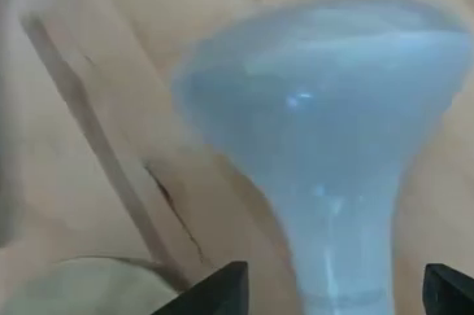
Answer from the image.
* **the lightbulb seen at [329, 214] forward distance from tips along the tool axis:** 2.4 cm
